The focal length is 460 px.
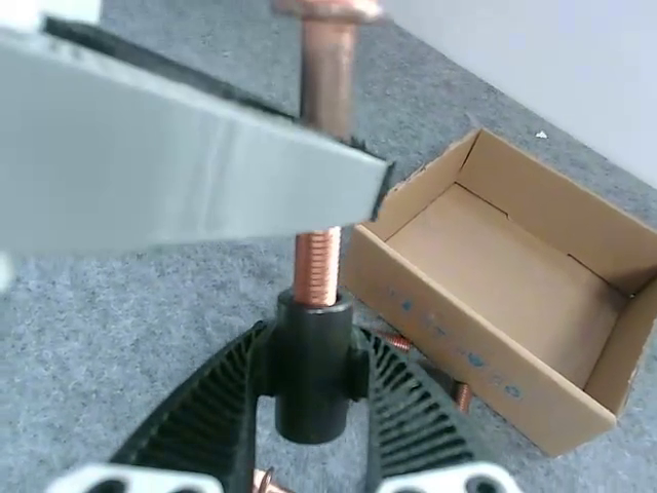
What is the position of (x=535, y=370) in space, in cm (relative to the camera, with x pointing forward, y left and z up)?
(21.4, -9.0, -5.7)

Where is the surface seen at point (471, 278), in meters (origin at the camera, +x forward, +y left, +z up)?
(0.309, -0.088, -0.021)

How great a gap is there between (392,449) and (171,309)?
0.20 meters

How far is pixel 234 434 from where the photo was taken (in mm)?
85

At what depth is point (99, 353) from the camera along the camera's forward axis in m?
0.23

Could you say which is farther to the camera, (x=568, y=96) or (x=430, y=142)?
(x=568, y=96)

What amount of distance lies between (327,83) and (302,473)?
18.3cm

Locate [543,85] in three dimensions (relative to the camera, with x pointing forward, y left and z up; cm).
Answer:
(46.1, -20.1, 16.0)

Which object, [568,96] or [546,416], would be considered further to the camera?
[568,96]

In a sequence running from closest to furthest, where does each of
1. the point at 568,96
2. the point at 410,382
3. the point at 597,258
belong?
the point at 410,382 → the point at 597,258 → the point at 568,96

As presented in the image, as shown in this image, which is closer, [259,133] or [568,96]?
[259,133]

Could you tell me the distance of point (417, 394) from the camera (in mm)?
96

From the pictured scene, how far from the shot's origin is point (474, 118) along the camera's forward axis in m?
0.44

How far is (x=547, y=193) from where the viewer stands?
1.070 ft

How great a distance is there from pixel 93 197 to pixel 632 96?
1.566 ft

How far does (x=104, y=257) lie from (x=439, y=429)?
0.24m

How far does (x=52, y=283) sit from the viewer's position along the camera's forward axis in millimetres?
249

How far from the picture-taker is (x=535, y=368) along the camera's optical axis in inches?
8.38

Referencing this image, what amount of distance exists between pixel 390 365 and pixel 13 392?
7.72 inches

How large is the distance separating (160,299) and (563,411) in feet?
0.70

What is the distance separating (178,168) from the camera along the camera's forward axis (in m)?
0.06

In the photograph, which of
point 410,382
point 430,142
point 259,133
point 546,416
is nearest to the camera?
point 259,133

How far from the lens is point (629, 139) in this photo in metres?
0.43
